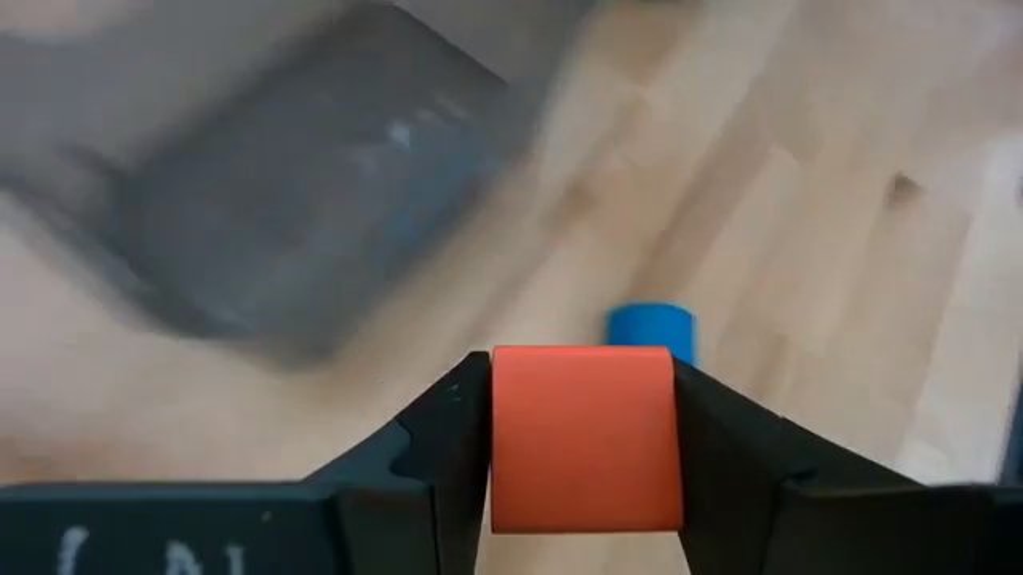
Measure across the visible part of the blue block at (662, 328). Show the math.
Actual span ≈ 3.8 cm
Endpoints: (606, 315), (696, 337)
Span in pixels = √((696 − 606)² + (337 − 315)²) = 93 px
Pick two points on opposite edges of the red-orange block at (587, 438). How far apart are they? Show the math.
Actual span ≈ 2.9 cm
Endpoints: (587, 347), (587, 532)
Span in pixels = 532 − 347 = 185 px
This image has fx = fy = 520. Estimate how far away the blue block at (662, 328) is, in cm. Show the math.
Depth = focal length × actual span / span in pixels = 520 × 3.8 / 93 = 21.2 cm
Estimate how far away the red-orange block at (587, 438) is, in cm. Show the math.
Depth = focal length × actual span / span in pixels = 520 × 2.9 / 185 = 8.2 cm
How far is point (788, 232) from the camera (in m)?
0.261
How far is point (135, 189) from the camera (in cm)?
21.3
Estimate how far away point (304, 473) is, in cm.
18.6
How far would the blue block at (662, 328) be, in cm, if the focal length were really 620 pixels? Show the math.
Depth = focal length × actual span / span in pixels = 620 × 3.8 / 93 = 25.3 cm
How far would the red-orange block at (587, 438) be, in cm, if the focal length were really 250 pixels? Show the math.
Depth = focal length × actual span / span in pixels = 250 × 2.9 / 185 = 3.9 cm
